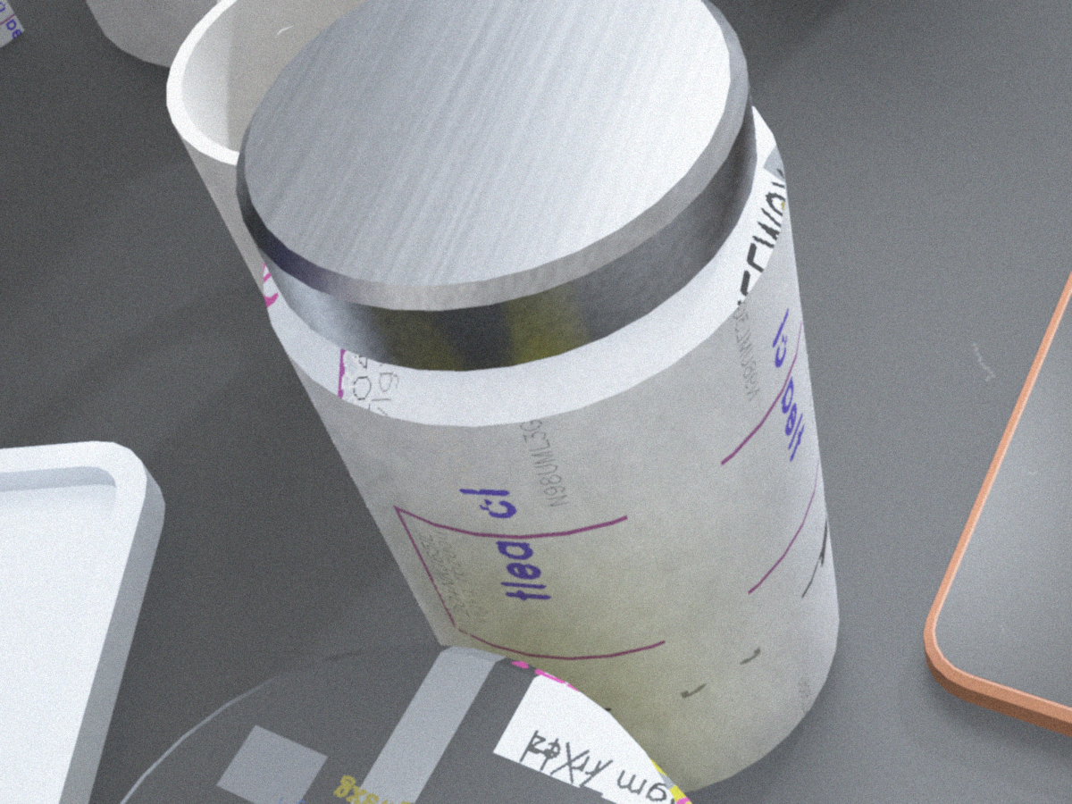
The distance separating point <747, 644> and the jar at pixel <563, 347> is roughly 80 mm.
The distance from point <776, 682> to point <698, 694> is 18 mm.
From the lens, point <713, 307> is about 186 mm away.
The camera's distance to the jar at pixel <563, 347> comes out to 179 mm.
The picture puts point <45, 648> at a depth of 319 mm.
